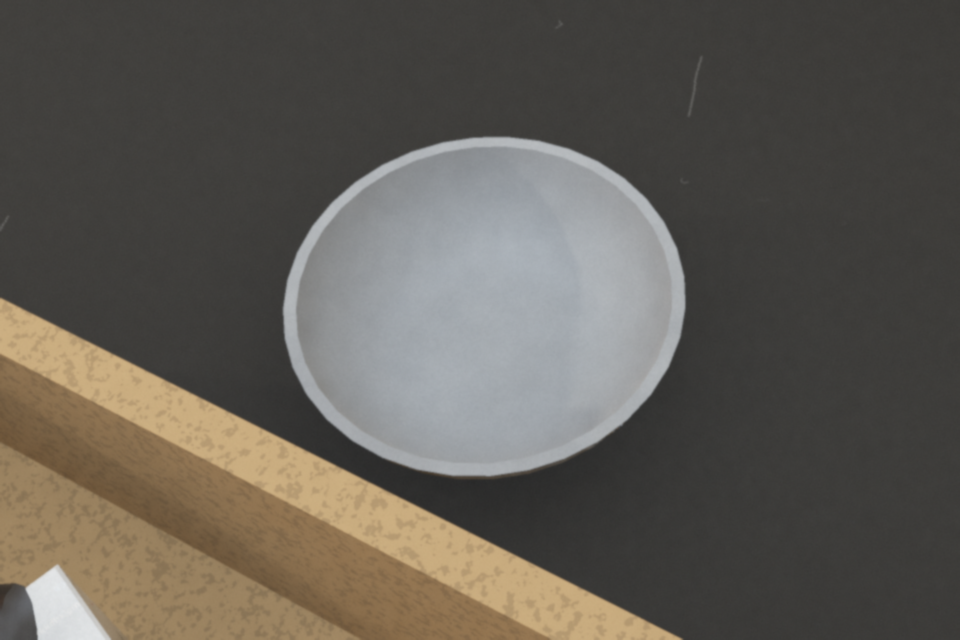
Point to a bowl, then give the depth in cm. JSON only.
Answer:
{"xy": [484, 307], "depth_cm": 34.0}

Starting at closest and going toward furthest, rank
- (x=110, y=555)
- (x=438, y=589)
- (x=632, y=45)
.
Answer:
(x=438, y=589) → (x=110, y=555) → (x=632, y=45)

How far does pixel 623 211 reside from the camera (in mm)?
330

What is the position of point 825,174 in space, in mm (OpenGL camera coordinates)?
(93, 39, -358)

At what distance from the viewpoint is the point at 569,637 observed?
0.721 feet

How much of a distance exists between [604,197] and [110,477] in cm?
13.6

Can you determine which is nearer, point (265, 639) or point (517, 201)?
point (265, 639)

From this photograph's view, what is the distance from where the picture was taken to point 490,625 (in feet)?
0.76

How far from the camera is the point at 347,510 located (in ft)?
0.77

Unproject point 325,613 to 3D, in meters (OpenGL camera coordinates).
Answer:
(-0.034, -0.065, -0.295)

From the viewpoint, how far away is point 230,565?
1.006ft

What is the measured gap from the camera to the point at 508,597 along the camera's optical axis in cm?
22.4

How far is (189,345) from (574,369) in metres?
0.10

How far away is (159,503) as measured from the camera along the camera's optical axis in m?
0.29

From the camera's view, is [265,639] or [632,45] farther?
[632,45]

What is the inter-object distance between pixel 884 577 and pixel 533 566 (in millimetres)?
109

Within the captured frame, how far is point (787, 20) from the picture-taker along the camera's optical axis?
1.274 feet

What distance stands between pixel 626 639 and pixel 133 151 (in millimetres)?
229
